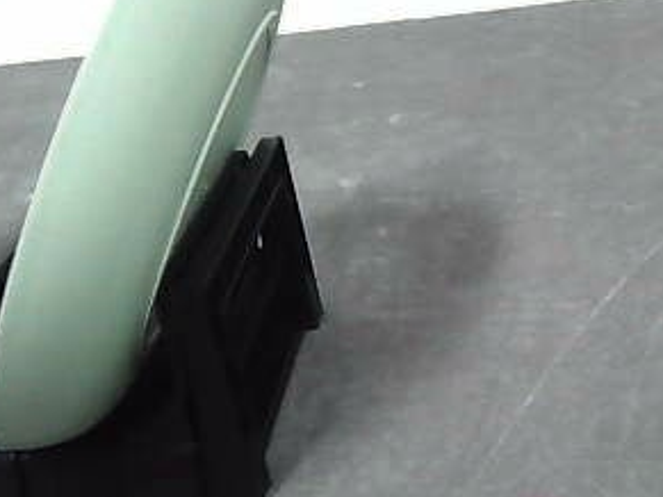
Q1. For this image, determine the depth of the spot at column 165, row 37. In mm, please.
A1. 256 millimetres

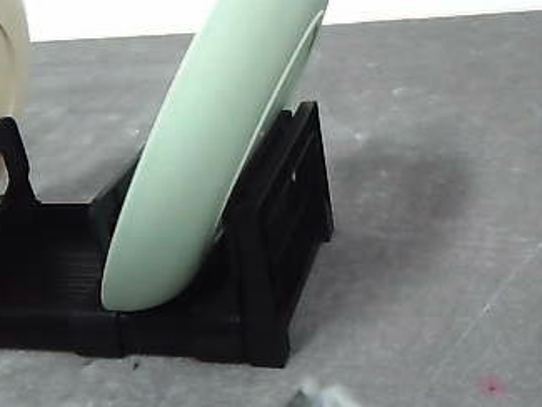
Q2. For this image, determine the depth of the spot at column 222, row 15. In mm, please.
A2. 251 millimetres

